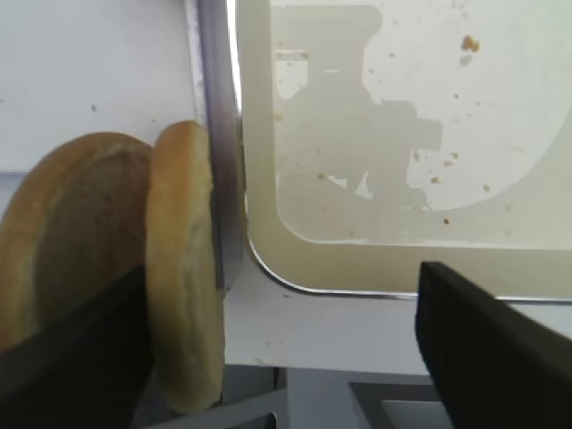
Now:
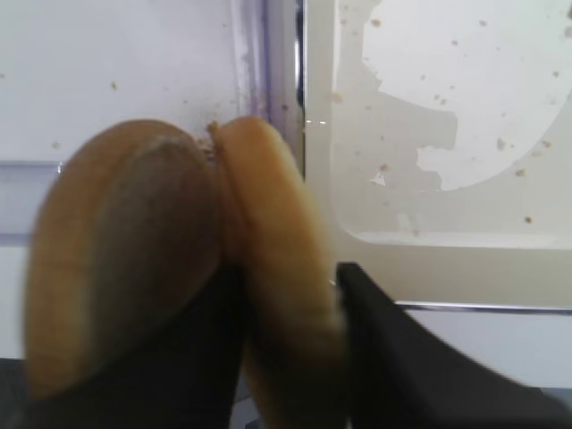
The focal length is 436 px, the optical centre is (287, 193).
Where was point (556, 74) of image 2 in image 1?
[458, 97]
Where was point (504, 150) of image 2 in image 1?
[421, 161]
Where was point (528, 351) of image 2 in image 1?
hidden
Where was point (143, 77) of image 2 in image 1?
[117, 100]
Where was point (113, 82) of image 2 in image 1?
[92, 105]
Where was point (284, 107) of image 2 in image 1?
[231, 125]
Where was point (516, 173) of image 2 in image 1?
[432, 181]
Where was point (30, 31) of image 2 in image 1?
[25, 63]
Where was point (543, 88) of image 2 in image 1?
[448, 109]
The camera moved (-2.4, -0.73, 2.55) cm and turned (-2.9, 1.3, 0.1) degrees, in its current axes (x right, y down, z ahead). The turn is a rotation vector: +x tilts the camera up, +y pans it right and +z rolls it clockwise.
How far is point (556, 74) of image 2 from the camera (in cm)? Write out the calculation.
Match in image 1: (458, 97)
Lens distortion: small
With the camera's turn undone = (458, 97) rotated by (2.9, -1.3, -0.1) degrees = (449, 74)
Disparity in x = 449 - 556 = -107 px
Pixels from centre = 449 - 287 = 162 px
Depth = (focal length × move right - pixels from centre × move ahead) / disparity = (436 × (-2.4) - 162 × 2.55) / (-107) = (-1046.4 - 413.1) / (-107) = -1459.5 / (-107) = 13.6 cm
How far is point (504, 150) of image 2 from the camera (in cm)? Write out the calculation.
Match in image 1: (421, 161)
Lens distortion: small
With the camera's turn undone = (421, 161) rotated by (2.9, -1.3, -0.1) degrees = (411, 139)
Disparity in x = 411 - 504 = -93 px
Pixels from centre = 411 - 287 = 124 px
Depth = (focal length × move right - pixels from centre × move ahead) / disparity = (436 × (-2.4) - 124 × 2.55) / (-93) = (-1046.4 - 316.2) / (-93) = -1362.6 / (-93) = 14.7 cm
